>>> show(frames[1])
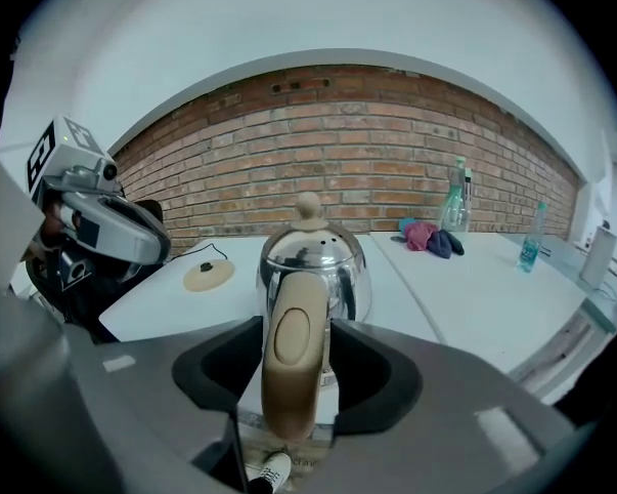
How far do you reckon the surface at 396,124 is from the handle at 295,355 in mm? 754
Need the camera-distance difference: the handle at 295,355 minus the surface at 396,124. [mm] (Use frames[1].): -404
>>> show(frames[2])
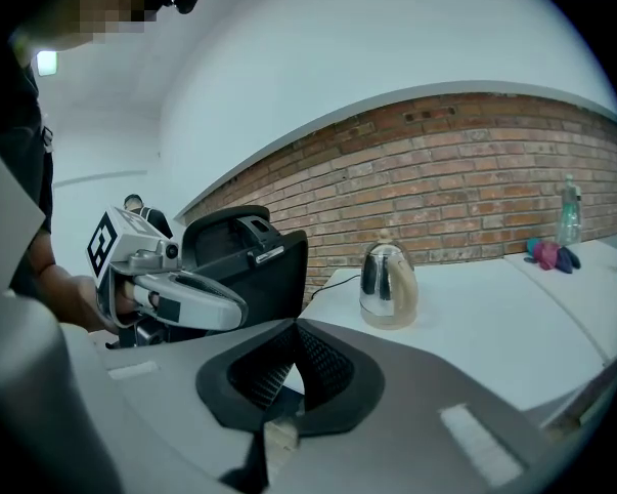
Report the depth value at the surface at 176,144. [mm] 1100
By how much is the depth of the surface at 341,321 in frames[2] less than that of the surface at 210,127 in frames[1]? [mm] 88
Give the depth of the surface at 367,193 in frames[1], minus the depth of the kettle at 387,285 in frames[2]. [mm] 257
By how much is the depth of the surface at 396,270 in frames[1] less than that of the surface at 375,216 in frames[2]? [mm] 267
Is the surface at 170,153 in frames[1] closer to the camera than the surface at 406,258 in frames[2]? No.
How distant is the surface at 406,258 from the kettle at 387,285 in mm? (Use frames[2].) 79
